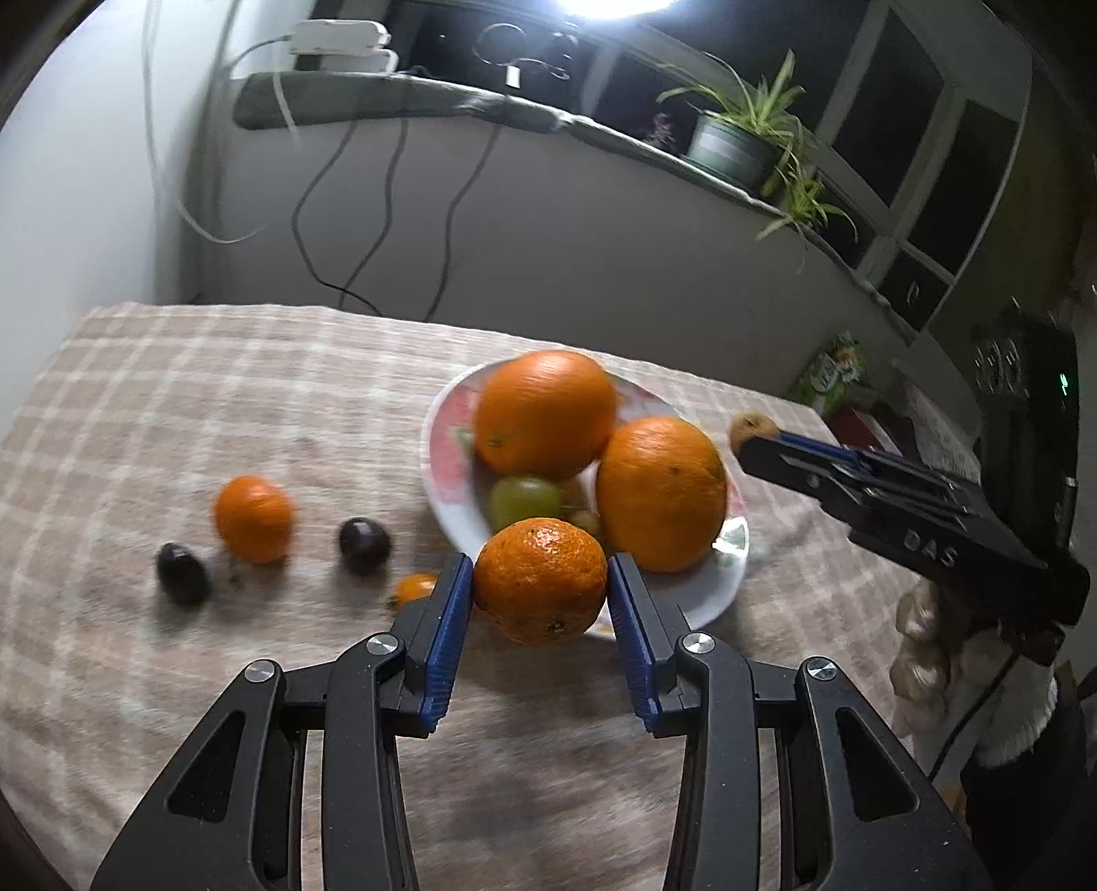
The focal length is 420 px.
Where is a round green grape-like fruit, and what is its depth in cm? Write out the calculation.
Position in the image: (515, 496)
Endpoints: (489, 507), (562, 491)
Size in the image = √((562 - 489)² + (507 - 491)²) = 75 px
True size ≈ 3.1 cm
Depth = focal length · true size / size in the image = 420 · 3.1 / 75 = 17.4 cm
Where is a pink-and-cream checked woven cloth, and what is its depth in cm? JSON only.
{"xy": [542, 784], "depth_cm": 12.2}
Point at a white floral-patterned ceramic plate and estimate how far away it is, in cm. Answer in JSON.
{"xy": [459, 480], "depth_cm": 18.5}
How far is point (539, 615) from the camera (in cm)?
10.7
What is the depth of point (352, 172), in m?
0.386
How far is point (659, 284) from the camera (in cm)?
61.6
